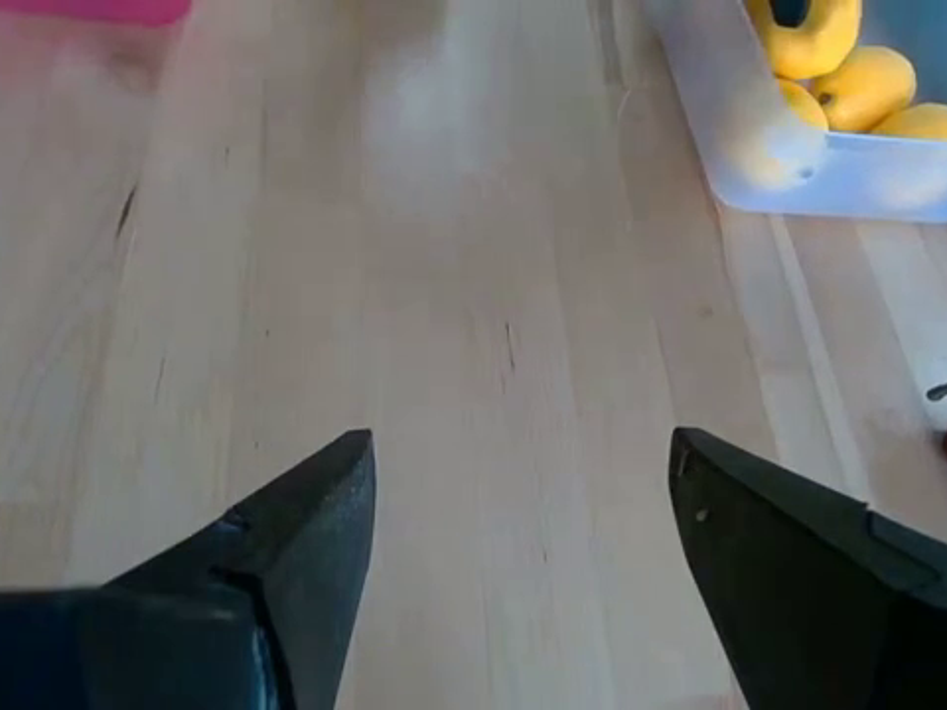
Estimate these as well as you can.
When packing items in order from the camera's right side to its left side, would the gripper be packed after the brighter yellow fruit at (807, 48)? yes
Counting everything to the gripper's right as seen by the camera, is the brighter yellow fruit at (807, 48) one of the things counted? yes
